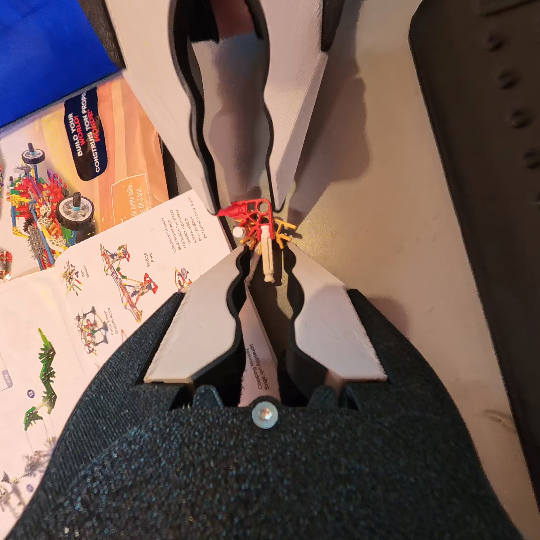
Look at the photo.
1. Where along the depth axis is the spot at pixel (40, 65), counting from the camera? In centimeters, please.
Maybe 16.9 cm.
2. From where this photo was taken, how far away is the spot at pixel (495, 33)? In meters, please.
0.117 m or so.
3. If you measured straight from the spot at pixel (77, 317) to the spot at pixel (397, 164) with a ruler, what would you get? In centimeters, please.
Straight line: 24.4 cm.
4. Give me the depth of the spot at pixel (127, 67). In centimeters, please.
Looks like 8.4 cm.
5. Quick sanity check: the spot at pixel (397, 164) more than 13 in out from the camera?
nope
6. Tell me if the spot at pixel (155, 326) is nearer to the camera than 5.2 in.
yep
